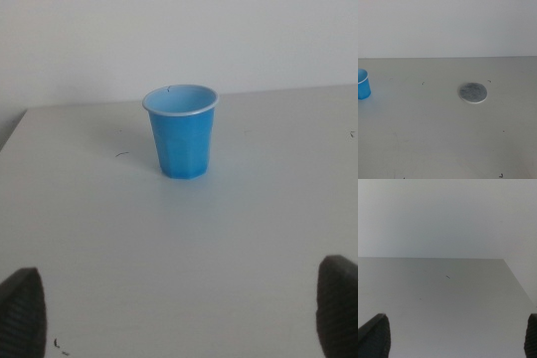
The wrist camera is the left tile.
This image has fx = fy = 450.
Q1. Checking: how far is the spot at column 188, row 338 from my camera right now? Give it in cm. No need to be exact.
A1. Approximately 28 cm.

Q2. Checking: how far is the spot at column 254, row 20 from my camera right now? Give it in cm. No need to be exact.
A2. Approximately 59 cm.

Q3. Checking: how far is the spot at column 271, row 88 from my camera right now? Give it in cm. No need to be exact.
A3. Approximately 64 cm.

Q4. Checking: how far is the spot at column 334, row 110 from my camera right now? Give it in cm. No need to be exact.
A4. Approximately 57 cm.

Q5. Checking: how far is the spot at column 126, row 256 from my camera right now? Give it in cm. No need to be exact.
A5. Approximately 36 cm.

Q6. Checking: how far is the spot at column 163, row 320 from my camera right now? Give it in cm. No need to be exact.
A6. Approximately 30 cm.

